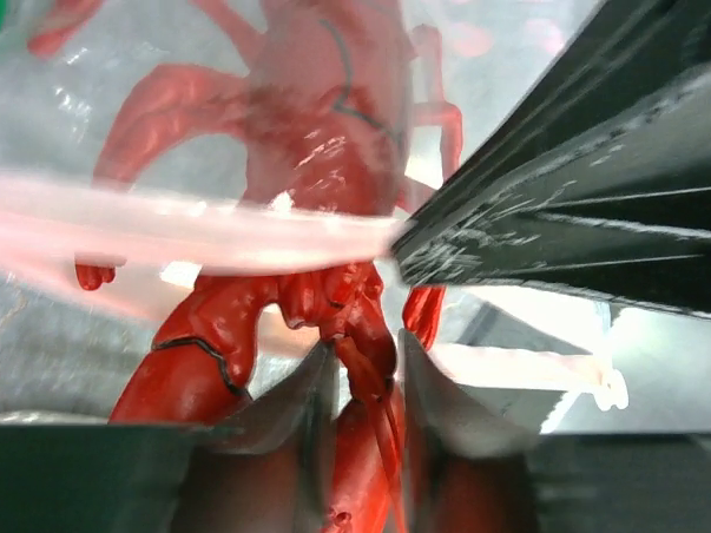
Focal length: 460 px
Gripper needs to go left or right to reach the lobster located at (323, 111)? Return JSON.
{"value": "left"}
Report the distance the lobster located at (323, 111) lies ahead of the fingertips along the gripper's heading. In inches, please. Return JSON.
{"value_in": 2}
